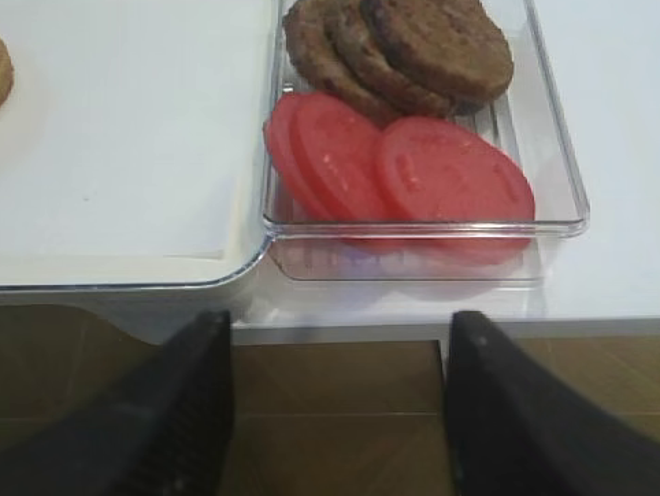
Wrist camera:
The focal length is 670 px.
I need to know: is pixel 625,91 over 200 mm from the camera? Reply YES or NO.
YES
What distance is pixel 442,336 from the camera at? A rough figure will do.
310 mm
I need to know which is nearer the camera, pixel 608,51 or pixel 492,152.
pixel 492,152
